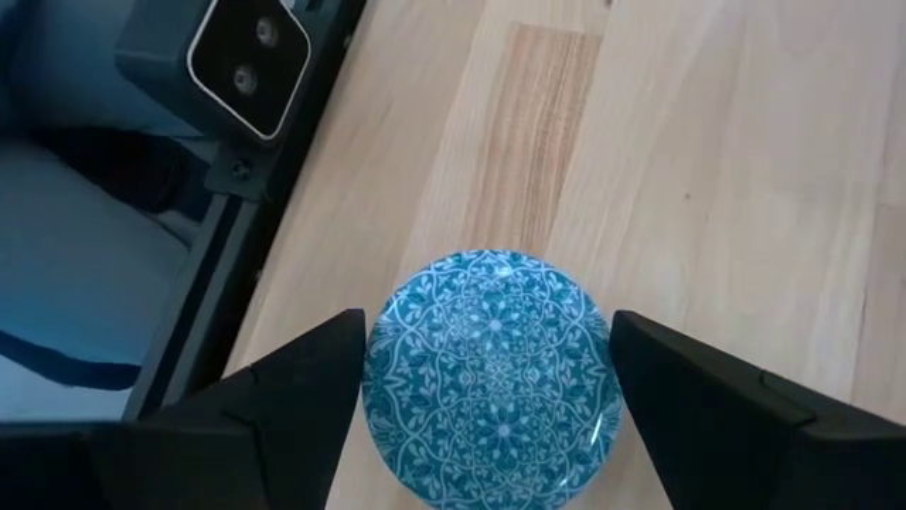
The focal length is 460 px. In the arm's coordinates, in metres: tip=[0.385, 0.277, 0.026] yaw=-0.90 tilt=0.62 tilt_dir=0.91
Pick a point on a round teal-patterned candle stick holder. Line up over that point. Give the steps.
Round teal-patterned candle stick holder: pixel (491, 388)
Spot straight below the gripper: (495, 330)
Offset right in the picture ≈ -0.001 m
Offset up in the picture ≈ -0.013 m
Picture right, in the arm's axes = (cos(yaw), sin(yaw)) = (cos(-0.90), sin(-0.90)) = (0.622, -0.783)
Picture up, in the arm's axes = (-sin(yaw), cos(yaw)) = (0.783, 0.622)
Move = offset right * picture right + offset up * picture up = -0.001 * (0.622, -0.783) + (-0.013) * (0.783, 0.622) = (-0.011, -0.007) m
Target = tip + move = (0.385, 0.277) + (-0.011, -0.007) = (0.374, 0.270) m
Length of the move = sqrt((-0.011)^2 + (-0.007)^2) = 0.013 m
Lined up before moving (within 0.02 m)? 0.013 < 0.02, so yes
